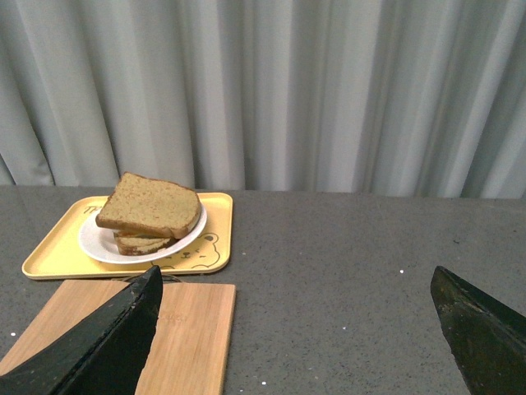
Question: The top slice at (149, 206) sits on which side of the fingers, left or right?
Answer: Going by the photo, left.

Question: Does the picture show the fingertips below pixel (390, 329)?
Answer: No.

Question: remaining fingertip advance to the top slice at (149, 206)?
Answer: Around 35.9 centimetres to go.

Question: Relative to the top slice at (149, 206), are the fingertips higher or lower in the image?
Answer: The fingertips are lower in the image.

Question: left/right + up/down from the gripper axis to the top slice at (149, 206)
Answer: The gripper should go 18.7 centimetres to the left and 19.1 centimetres down.

